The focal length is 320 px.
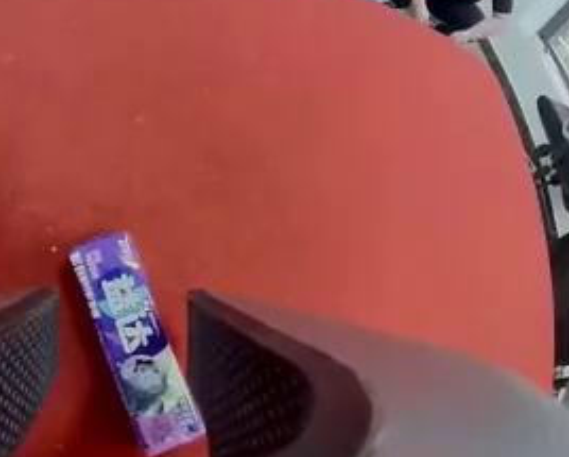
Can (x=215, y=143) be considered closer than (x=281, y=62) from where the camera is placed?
Yes

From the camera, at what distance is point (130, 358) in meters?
0.095

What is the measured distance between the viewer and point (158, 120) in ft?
0.443

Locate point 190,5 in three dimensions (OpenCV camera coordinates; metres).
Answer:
(-0.047, -0.136, 0.165)

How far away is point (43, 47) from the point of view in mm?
111

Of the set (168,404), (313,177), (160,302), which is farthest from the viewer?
(313,177)

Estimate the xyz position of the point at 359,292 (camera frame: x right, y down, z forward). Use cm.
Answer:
(3.5, 2.9, 16.7)

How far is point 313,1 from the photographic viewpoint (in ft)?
0.732

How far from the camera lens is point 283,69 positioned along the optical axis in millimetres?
183

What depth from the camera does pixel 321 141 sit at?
0.180 meters

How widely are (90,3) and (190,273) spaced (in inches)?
6.32

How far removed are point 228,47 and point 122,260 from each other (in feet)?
0.440

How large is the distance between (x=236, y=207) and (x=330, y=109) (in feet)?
0.292

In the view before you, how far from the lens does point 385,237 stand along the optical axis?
0.602 feet

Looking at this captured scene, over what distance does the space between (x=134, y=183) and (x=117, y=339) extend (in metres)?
0.062

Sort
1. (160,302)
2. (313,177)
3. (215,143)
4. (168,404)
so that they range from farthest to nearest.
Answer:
1. (313,177)
2. (215,143)
3. (160,302)
4. (168,404)

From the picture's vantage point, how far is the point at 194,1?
167 mm

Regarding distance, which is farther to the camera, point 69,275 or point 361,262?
point 361,262

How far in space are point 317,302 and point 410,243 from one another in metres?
0.069

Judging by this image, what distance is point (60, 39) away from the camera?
11.7 cm

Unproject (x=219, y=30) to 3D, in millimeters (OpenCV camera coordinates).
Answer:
(-30, -116, 169)

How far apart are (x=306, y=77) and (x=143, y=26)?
0.103 meters

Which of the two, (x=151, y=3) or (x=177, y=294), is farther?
(x=151, y=3)
